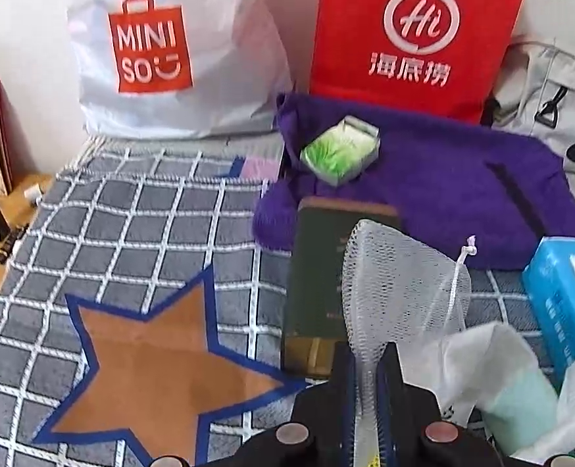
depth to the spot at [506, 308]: 31 centimetres.
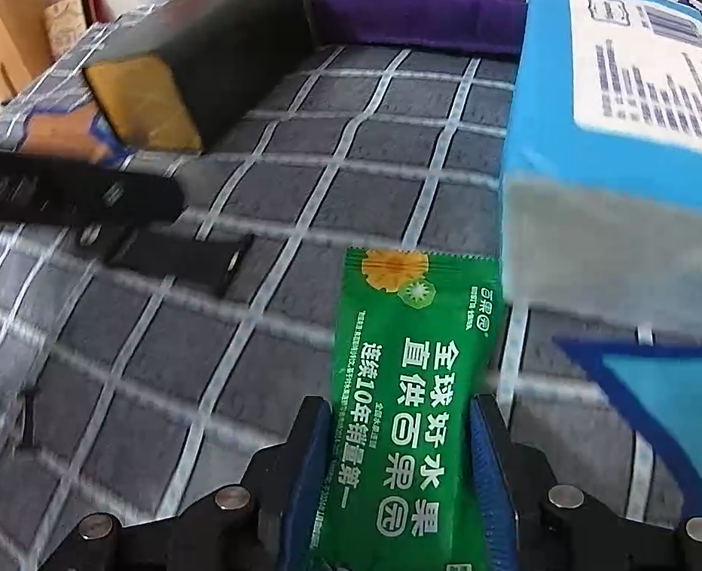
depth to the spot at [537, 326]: 13 centimetres.
